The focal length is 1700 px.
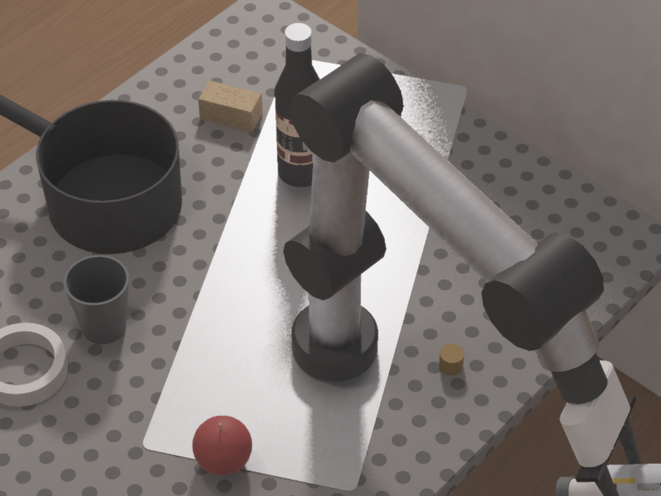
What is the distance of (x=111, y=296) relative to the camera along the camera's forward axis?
6.463 ft

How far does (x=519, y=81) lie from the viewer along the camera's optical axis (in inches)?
97.05

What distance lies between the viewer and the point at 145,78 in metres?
2.245

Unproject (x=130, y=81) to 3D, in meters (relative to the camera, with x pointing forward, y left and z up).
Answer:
(2.241, 0.263, 0.219)

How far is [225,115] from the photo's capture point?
217.1 cm

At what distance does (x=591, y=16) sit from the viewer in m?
2.281

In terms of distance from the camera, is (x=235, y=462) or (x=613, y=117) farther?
(x=613, y=117)

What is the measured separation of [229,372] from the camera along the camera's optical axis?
1.930 m

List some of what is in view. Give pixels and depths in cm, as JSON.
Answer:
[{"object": "box", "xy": [230, 106], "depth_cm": 215.8}, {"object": "cup", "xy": [98, 297], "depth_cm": 197.2}]

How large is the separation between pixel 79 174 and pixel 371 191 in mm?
365

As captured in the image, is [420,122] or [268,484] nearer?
[268,484]

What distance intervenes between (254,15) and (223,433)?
2.402 ft

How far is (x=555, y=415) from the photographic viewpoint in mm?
2660

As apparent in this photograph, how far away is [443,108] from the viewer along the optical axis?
2.206 m

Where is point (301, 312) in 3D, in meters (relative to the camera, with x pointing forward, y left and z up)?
(1.942, 0.033, -0.074)

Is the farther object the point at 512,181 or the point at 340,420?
the point at 512,181

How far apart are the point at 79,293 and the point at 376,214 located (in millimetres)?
381

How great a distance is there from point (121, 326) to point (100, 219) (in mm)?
136
